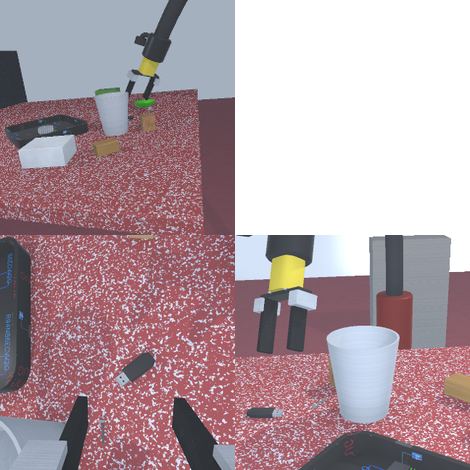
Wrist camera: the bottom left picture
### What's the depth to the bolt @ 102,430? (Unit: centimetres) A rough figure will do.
22 cm.

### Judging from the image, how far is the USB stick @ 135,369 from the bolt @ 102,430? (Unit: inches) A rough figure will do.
3 in.

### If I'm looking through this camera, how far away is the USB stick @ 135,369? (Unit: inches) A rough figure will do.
9 in.

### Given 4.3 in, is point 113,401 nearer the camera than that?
No.

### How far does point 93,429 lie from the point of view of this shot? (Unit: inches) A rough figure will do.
9 in.

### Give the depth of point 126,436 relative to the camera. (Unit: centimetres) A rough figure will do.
22 cm.

